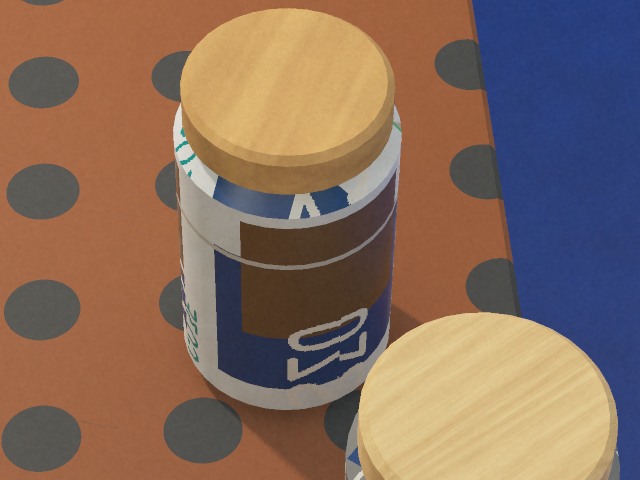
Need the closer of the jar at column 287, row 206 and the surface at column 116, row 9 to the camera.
jar at column 287, row 206

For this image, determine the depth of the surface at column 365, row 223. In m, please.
0.606

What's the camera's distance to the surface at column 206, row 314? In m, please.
0.640

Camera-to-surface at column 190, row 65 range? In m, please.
0.598

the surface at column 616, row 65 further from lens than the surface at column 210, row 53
yes

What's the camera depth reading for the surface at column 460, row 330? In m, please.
0.523

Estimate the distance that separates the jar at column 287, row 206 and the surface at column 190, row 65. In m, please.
0.045

